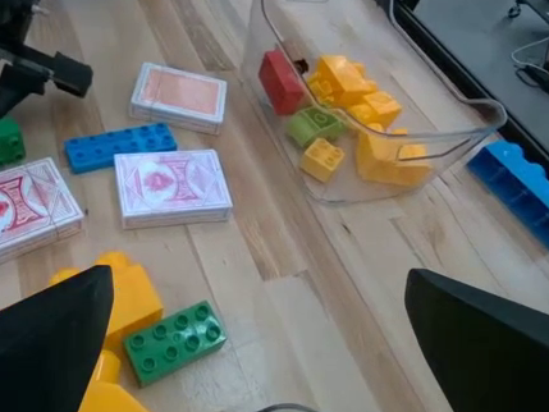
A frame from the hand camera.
Question: Tell me whether the point at (67,233) is closer to the camera than the point at (201,22). Write 1 for yes and 0 for no.
Answer: 1

Question: Please report the distance between the lens and the point at (260,362).
Answer: Approximately 301mm

Question: Which of the two, the point at (77,255) or the point at (425,12), is further from the camera?
Answer: The point at (425,12)

Question: Determine the distance from the point at (425,12) to the point at (77,255).
Answer: Approximately 3197mm

Question: How much distance separates the camera from the point at (287,379)?
Answer: Approximately 300mm

Question: i need the depth for the point at (399,349)
Answer: Approximately 344mm

